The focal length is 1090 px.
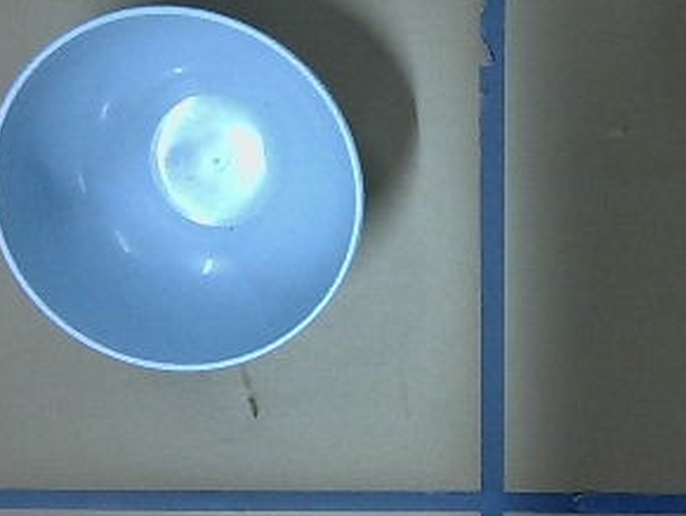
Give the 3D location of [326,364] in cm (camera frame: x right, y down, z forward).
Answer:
(-0.6, 4.5, 47.9)

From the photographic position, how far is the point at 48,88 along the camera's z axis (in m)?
0.41

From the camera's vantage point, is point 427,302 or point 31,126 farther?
point 427,302

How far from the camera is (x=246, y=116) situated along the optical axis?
446 mm

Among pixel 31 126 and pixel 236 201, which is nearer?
pixel 31 126

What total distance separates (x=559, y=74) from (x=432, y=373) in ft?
0.46

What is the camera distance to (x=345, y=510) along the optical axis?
0.50 metres

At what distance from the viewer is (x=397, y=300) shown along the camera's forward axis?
0.47 metres

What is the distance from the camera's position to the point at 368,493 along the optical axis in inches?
19.39

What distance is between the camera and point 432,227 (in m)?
0.45

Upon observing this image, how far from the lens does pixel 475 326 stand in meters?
0.46

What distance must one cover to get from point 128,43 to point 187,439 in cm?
17.9

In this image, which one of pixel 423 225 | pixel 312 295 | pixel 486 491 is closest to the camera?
pixel 312 295

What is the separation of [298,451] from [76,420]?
97 millimetres

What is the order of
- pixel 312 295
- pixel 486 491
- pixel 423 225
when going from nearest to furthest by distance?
pixel 312 295 → pixel 423 225 → pixel 486 491

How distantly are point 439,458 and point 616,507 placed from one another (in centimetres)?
8.0

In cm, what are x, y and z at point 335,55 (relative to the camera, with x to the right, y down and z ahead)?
(-0.3, -8.1, 43.7)

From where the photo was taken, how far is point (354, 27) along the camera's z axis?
17.00 inches

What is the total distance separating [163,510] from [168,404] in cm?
5.0

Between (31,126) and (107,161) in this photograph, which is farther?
(107,161)

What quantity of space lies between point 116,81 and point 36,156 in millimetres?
41

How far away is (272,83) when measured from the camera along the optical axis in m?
0.43

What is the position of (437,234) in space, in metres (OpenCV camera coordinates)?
(0.039, -0.010, 0.453)
